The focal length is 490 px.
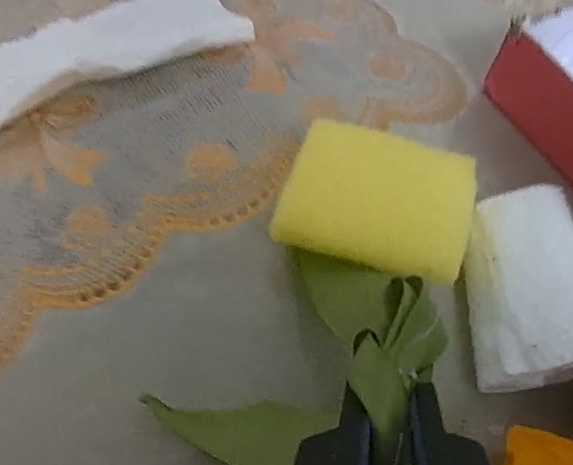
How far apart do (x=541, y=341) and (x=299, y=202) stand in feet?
0.32

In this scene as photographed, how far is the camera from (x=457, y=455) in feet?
0.28

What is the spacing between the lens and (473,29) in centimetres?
28.5

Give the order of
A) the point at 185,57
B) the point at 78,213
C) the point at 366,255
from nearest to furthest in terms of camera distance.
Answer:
1. the point at 366,255
2. the point at 78,213
3. the point at 185,57

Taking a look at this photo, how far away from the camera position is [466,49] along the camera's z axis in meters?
0.27

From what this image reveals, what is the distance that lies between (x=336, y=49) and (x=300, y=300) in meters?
0.15

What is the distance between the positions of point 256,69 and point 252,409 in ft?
0.55

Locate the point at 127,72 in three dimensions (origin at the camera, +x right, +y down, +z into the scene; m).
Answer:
(-0.081, -0.078, 0.225)

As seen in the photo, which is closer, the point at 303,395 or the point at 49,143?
the point at 303,395

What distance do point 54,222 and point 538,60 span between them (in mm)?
231

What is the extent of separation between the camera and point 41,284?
0.17m

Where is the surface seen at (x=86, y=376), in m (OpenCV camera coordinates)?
(-0.072, 0.048, 0.157)

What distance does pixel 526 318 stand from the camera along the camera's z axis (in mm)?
152

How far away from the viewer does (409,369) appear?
0.13 meters

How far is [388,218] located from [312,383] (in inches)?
2.50

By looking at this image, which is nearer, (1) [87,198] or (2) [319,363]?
(2) [319,363]

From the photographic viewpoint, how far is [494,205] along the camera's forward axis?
18.3 cm

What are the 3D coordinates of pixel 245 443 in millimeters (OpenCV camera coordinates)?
(-15, 66, 146)

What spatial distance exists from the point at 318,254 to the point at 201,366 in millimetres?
59

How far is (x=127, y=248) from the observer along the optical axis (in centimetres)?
18.5

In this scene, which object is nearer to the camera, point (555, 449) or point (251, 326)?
point (555, 449)

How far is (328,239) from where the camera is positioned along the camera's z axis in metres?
0.17

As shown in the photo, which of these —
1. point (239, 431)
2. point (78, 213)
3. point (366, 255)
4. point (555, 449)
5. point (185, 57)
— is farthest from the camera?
point (185, 57)
